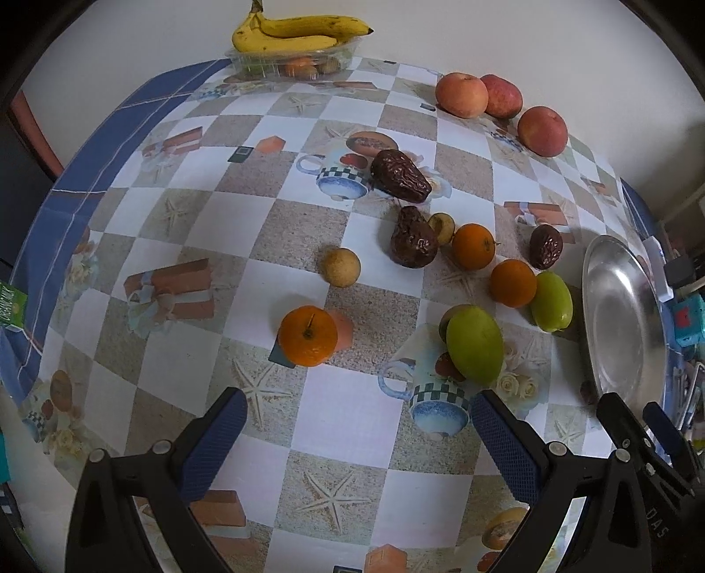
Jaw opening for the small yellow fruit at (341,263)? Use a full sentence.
A grasp on the small yellow fruit at (341,263) requires a jaw opening of about 2.5 cm.

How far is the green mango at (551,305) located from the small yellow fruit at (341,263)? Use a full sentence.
The distance separating the green mango at (551,305) and the small yellow fruit at (341,263) is roughly 16.6 cm.

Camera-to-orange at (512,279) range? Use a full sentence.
The orange at (512,279) appears at a camera distance of 17.8 cm.

